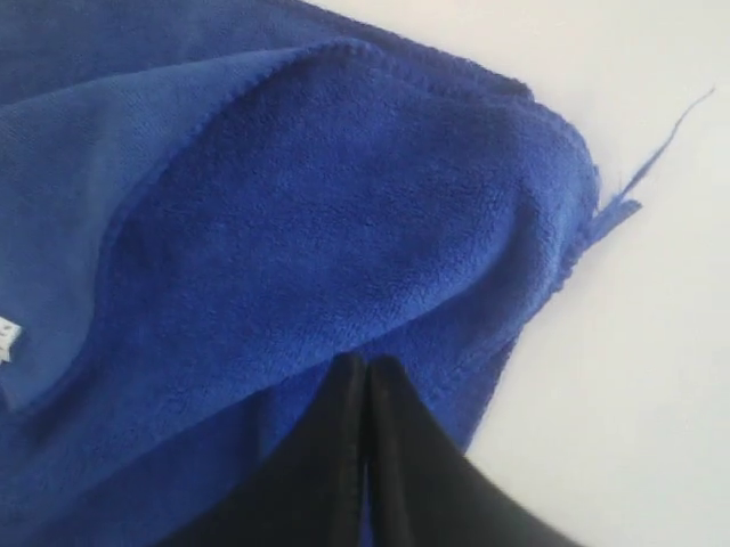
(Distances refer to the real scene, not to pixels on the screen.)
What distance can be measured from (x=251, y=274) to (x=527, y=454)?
10.8 centimetres

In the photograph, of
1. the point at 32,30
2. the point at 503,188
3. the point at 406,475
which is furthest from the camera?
the point at 32,30

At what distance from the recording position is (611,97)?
0.613ft

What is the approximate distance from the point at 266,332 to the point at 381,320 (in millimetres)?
37

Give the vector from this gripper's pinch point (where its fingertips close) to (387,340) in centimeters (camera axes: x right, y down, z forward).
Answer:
(0.8, -0.2, 6.1)

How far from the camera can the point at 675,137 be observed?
184mm

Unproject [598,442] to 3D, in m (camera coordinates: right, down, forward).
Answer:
(0.075, 0.062, 0.182)

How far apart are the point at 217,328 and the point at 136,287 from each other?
0.03 m

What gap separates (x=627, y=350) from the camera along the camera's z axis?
182 mm

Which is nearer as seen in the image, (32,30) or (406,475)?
(406,475)

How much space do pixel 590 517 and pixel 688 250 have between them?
0.09 metres

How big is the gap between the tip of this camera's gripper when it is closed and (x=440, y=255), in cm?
6.4

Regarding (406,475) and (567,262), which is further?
(567,262)

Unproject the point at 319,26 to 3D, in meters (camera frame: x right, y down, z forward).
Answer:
(-0.015, -0.078, 0.198)

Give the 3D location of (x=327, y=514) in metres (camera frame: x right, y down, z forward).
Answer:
(-0.004, 0.030, 0.064)

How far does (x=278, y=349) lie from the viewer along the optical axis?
0.573ft

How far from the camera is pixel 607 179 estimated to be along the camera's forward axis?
186 millimetres

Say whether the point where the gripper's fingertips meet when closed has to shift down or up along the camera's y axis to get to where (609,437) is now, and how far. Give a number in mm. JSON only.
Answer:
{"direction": "down", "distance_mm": 28}

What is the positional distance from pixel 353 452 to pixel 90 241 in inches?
5.68

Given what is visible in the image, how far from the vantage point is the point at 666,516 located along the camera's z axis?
0.18 meters

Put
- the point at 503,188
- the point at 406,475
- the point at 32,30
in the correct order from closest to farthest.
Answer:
the point at 406,475 → the point at 503,188 → the point at 32,30

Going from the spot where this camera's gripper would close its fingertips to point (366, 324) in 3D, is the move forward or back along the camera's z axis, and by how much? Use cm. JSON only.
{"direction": "forward", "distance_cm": 5.1}

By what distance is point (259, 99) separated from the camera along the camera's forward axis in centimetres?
18.8

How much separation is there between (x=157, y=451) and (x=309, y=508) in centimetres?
14.2

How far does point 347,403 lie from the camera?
0.308 ft

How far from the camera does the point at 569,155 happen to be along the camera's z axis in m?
0.17
